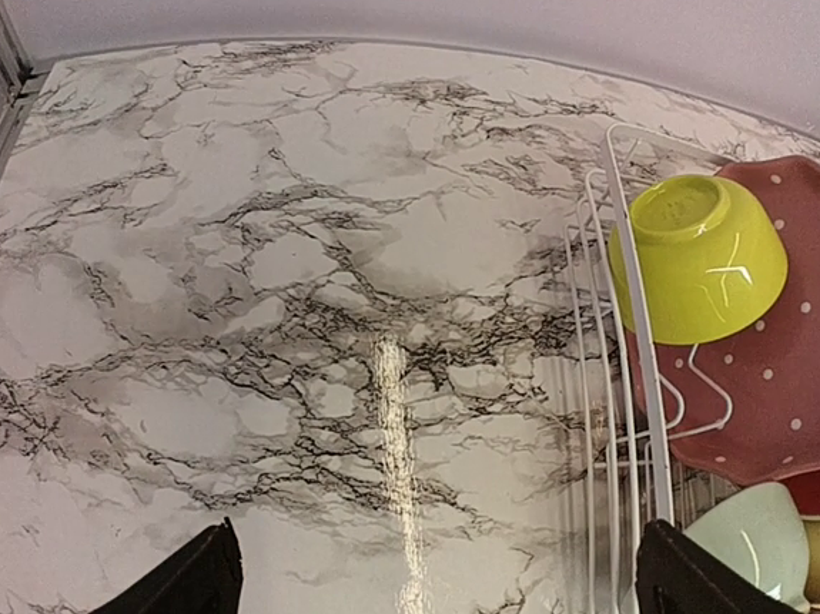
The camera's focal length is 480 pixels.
Input: the 3d offset from hand to the lime bowl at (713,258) in hand frame
(Unit: cm) Answer in a sentence.
Output: To touch the lime bowl, the robot must shift its gripper 13.6 cm to the right, 2.2 cm up and 13.7 cm forward.
